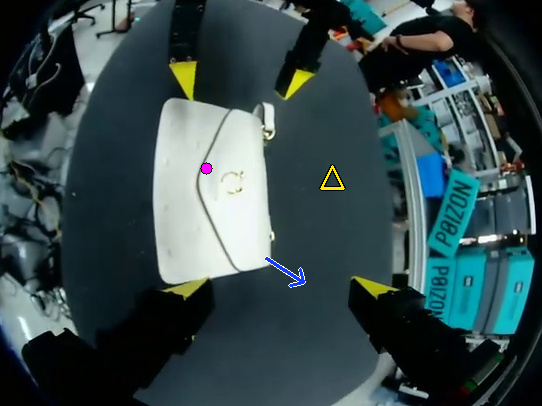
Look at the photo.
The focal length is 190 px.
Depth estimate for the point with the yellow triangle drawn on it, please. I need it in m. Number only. 0.361
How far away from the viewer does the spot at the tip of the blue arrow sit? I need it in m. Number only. 0.298
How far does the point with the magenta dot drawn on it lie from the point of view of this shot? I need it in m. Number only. 0.193
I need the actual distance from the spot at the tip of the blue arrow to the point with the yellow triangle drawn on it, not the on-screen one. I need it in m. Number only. 0.205
